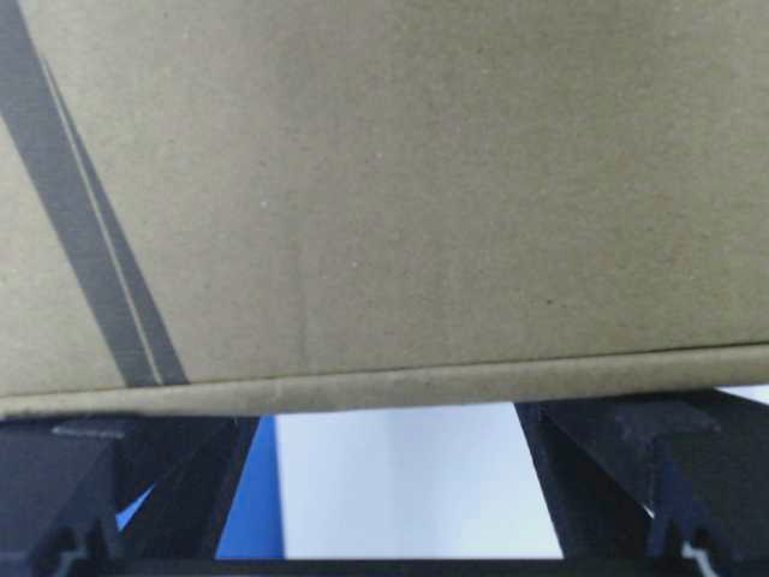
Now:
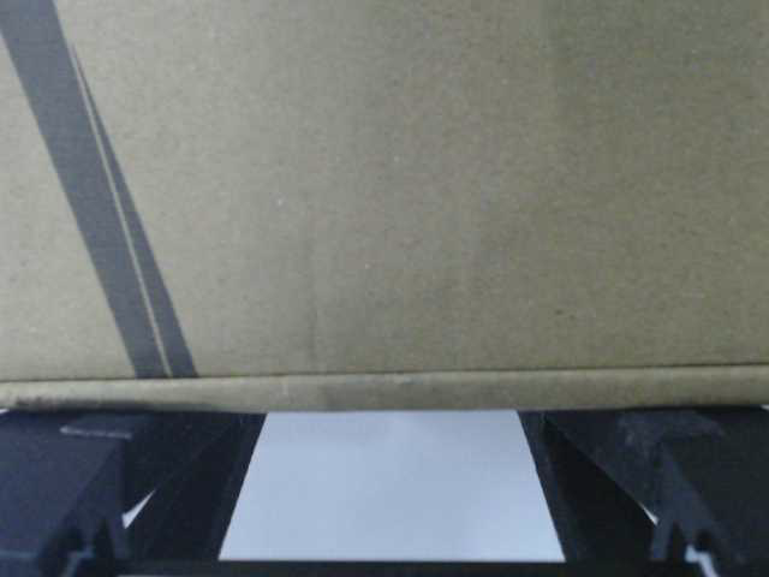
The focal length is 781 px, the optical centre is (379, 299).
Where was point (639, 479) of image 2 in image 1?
on the gripper
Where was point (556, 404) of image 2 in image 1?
on the gripper
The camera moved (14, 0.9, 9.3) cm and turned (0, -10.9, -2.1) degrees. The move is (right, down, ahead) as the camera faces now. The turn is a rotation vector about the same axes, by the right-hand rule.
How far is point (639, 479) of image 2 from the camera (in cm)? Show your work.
Same point in image 1: it moves with the camera, so can't triangulate
Estimated depth ~ 9.2 cm
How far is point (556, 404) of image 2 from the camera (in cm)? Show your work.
Same point in image 1: it moves with the camera, so can't triangulate
Estimated depth ~ 9.4 cm
